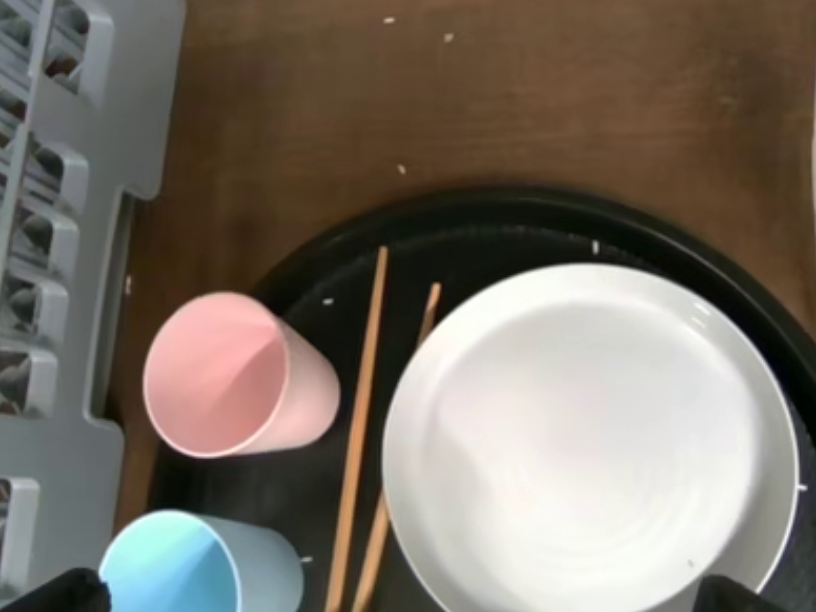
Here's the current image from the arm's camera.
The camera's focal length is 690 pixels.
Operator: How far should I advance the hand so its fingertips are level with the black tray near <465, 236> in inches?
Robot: 11.8 inches
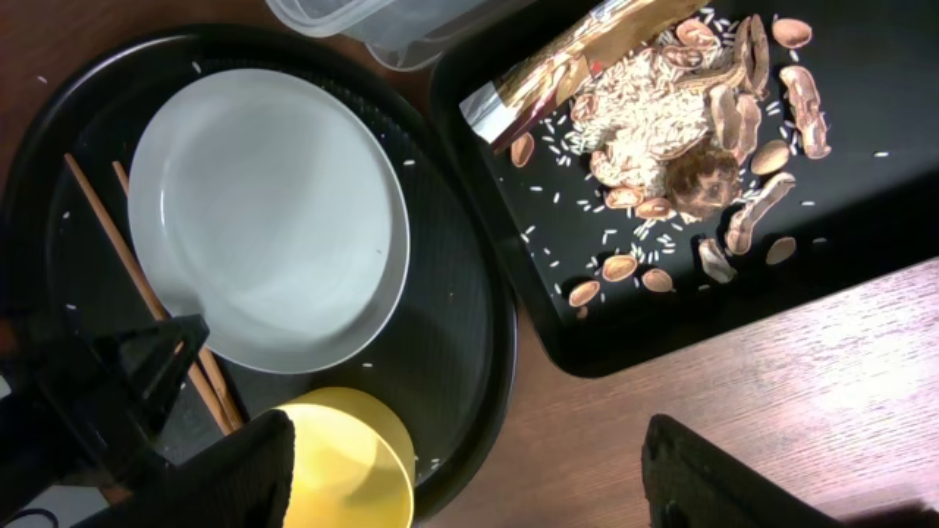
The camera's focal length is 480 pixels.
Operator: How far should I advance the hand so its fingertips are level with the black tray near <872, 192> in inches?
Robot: 6.7 inches
